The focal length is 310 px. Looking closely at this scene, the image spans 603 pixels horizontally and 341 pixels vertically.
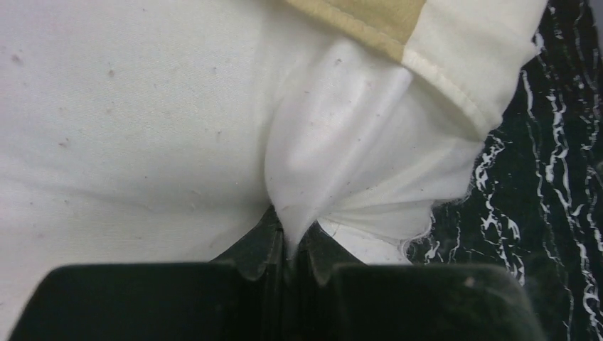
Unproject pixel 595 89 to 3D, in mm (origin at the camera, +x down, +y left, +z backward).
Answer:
(-111, -397, -403)

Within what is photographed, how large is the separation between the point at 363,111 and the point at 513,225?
335mm

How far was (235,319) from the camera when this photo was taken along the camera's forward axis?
0.042 meters

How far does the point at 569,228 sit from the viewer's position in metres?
0.376

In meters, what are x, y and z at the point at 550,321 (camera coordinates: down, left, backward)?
(0.175, -0.301, -0.359)

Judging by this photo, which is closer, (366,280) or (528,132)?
(366,280)

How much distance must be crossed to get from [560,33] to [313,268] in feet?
1.650

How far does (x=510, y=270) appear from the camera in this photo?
346 mm

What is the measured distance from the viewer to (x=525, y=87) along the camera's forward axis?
36.8 cm

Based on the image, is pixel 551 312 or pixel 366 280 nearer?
pixel 366 280

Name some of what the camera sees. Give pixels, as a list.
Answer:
- pillow [334,141]
- pillowcase hem [455,64]

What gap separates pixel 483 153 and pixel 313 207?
315mm

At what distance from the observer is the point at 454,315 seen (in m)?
0.030

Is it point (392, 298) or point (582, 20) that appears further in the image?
point (582, 20)

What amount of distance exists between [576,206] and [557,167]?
0.186ft

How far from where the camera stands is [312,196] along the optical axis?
10.9 centimetres

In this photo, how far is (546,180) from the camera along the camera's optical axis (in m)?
0.370

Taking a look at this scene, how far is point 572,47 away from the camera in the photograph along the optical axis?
39.4 cm
